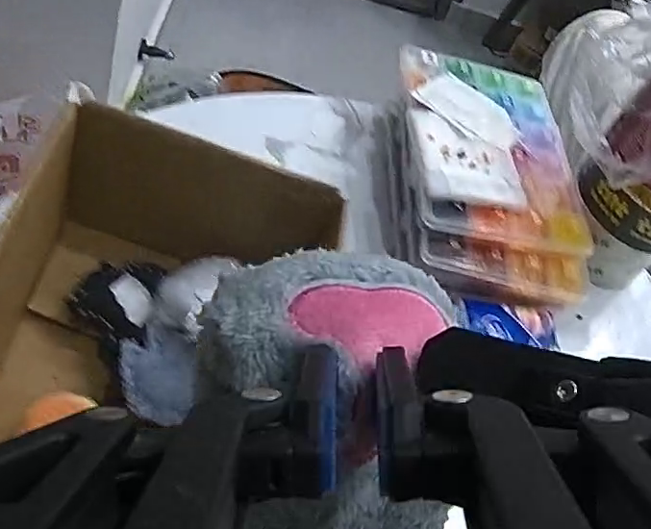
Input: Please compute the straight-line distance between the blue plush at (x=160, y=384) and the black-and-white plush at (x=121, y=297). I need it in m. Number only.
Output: 0.053
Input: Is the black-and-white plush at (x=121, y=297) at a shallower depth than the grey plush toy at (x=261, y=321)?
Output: no
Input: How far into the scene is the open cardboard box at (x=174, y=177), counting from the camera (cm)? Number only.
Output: 37.7
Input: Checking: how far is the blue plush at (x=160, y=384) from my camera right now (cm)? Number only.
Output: 34.3
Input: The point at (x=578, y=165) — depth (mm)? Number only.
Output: 536
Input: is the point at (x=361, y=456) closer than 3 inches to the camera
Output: no
